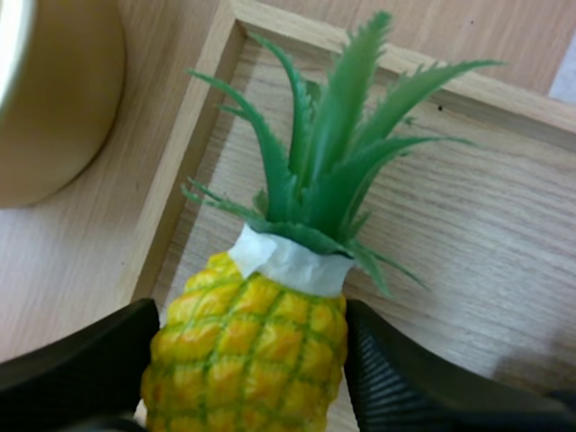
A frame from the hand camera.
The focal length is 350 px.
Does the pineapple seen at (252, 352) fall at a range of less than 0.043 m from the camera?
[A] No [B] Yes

[A] No

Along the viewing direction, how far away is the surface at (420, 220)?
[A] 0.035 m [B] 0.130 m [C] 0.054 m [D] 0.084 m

[B] 0.130 m

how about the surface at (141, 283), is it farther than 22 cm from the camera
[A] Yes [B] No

[B] No

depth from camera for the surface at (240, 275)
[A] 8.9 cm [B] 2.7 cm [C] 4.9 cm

[A] 8.9 cm

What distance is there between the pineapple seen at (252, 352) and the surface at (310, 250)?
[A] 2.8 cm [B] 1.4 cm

[A] 2.8 cm

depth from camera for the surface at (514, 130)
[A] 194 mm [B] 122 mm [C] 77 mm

[B] 122 mm

